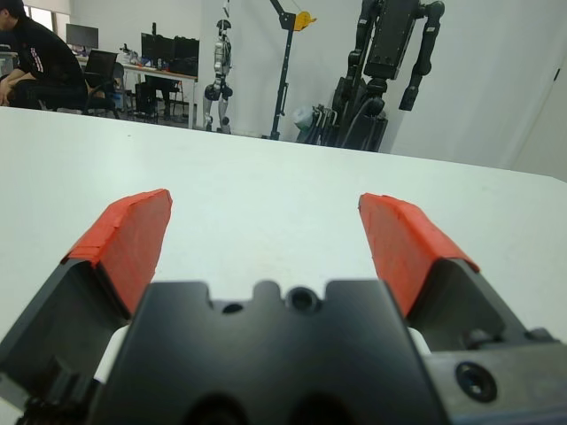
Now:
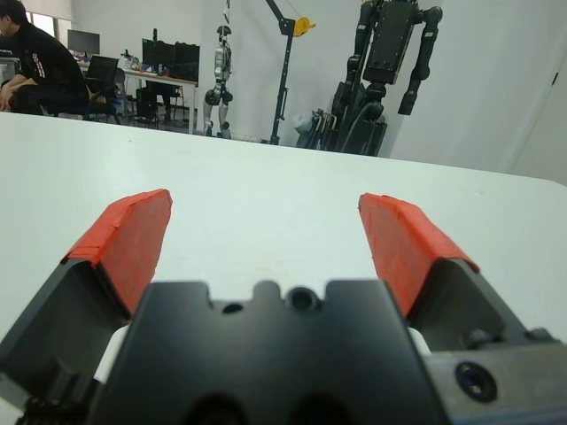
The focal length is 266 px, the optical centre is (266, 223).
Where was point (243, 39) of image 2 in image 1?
[243, 33]
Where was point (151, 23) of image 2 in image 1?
[149, 18]
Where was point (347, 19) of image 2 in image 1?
[348, 14]
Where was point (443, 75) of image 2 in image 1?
[444, 71]
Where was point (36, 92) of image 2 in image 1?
[35, 87]
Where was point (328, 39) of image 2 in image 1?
[329, 33]
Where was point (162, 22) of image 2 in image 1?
[161, 17]
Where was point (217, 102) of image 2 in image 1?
[217, 97]
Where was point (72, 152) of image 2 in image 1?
[70, 148]
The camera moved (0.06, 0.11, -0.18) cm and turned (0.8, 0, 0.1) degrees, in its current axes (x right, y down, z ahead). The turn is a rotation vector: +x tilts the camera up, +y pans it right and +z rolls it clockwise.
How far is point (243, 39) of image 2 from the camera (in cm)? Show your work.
Same point in image 1: (243, 33)
Lens distortion: small
Without the rotation = (243, 33) rotated by (-0.8, 0, -0.1) degrees = (243, 39)
Parallax in x = 243 - 243 = 0 px, too small to triangulate
Depth ≈ 288.6 cm
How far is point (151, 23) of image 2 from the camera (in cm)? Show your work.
Same point in image 1: (149, 18)
Lens distortion: small
Without the rotation = (149, 18) rotated by (-0.8, 0, -0.1) degrees = (150, 24)
Parallax in x = 150 - 151 = -1 px, too small to triangulate
Depth ≈ 311.1 cm
